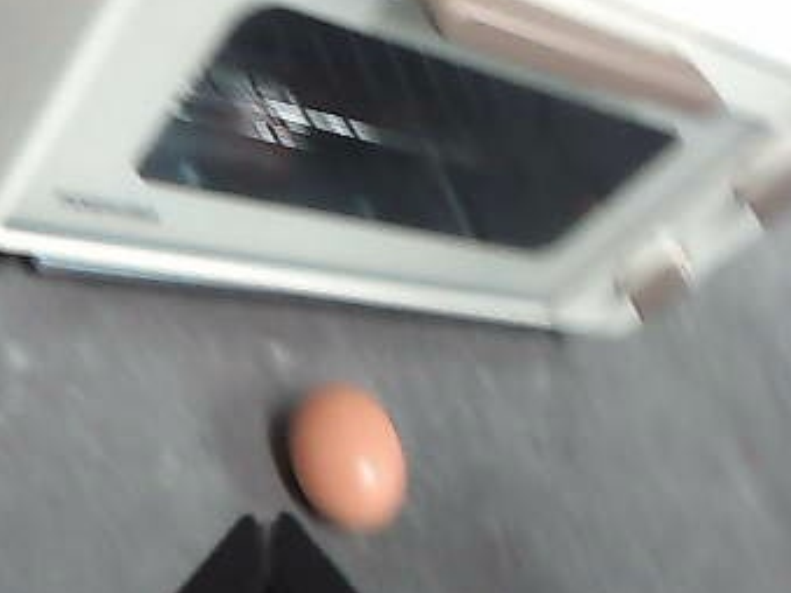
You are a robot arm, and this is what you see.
would the egg near [346, 458] be more than 10 centimeters across
Reply YES or NO. NO
What distance is the egg near [346, 458] from the camera at in cm? Approximately 41.1 centimeters
